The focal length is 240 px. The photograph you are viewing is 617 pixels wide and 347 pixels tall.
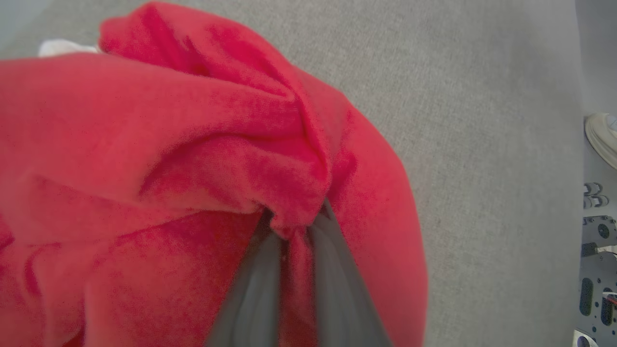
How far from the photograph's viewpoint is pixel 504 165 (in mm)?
168

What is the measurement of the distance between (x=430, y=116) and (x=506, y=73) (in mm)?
99

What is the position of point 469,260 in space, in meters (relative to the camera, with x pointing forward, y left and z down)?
(0.142, -0.100, 0.059)

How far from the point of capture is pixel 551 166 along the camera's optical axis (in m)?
0.177

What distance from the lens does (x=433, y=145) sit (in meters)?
0.162

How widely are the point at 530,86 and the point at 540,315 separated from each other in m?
0.183

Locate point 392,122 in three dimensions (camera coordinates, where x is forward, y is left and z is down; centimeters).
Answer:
(16.4, -5.9, -3.0)

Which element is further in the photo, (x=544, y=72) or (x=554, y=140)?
(x=544, y=72)

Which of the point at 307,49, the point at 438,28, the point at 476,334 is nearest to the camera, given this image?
the point at 476,334

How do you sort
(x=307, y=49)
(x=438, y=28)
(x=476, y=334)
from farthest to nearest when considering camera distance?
(x=438, y=28), (x=307, y=49), (x=476, y=334)

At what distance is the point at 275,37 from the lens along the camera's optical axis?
0.588 ft

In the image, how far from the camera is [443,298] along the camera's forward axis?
133 mm

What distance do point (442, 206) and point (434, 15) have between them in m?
0.173

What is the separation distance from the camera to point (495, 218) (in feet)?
0.505

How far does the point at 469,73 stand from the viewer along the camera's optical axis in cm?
18.9

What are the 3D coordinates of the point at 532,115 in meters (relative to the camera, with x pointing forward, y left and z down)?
(0.189, -0.187, -0.041)

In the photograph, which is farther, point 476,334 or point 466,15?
point 466,15

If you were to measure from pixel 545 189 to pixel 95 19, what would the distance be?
377mm

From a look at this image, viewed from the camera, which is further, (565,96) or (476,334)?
(565,96)

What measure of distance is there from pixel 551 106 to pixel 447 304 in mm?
199

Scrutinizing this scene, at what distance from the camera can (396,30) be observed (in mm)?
194

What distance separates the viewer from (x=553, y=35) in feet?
0.752

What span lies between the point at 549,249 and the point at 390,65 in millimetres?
173
